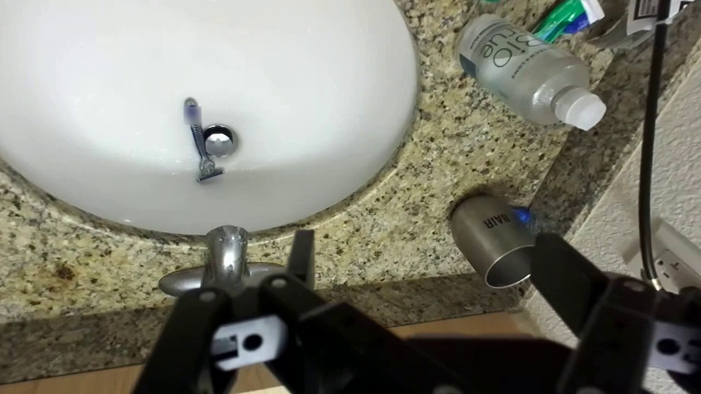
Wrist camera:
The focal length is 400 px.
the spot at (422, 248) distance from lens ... 62.0 centimeters
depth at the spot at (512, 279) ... 53.5 centimeters
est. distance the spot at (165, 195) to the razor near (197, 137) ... 8.3 centimeters
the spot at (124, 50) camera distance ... 35.5 centimeters
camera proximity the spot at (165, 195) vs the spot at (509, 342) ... The spot at (509, 342)
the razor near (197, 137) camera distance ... 42.2 centimeters
